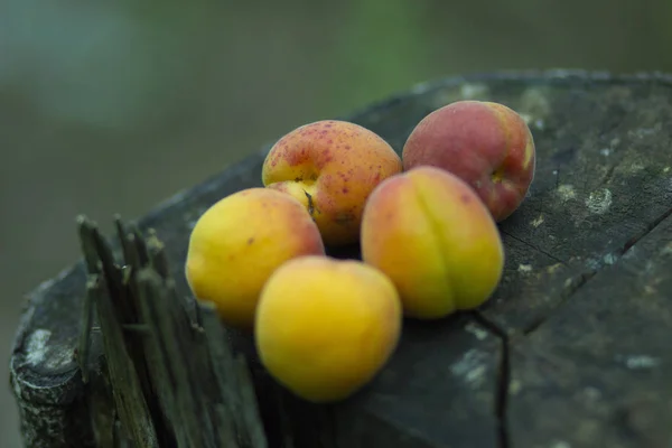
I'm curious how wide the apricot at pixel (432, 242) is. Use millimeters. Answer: About 47 mm.
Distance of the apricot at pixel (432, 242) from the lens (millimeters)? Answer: About 332 mm.
